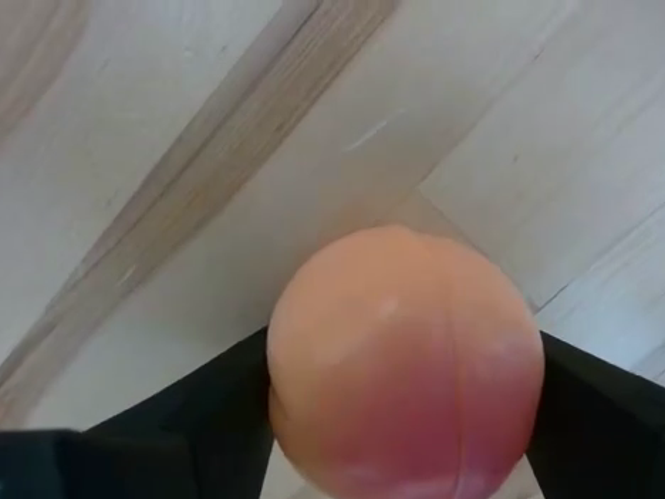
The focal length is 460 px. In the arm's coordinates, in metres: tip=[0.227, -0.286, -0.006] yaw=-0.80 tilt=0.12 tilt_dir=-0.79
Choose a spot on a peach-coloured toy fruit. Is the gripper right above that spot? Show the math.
Peach-coloured toy fruit: pixel (405, 361)
Spot straight below the gripper: (387, 341)
Gap right in the picture ≈ -0.004 m
Gap up in the picture ≈ 0.015 m, after correcting for the viewing angle (in raw pixels, the point is below the landing spot)
Picture right, in the arm's axes = (cos(yaw), sin(yaw)) = (cos(-0.80), sin(-0.80)) = (0.697, -0.717)
Picture up, in the arm's axes = (-sin(yaw), cos(yaw)) = (0.717, 0.697)
Move = gap right * picture right + gap up * picture up = -0.004 * (0.697, -0.717) + 0.015 * (0.717, 0.697) = (0.008, 0.013) m
Goal = tip + move = (0.227, -0.286) + (0.008, 0.013) = (0.235, -0.273) m
Distance to move = sqrt(0.008^2 + 0.013^2) = 0.015 m
Lined up (within 0.02 m)? 0.015 < 0.02, so yes
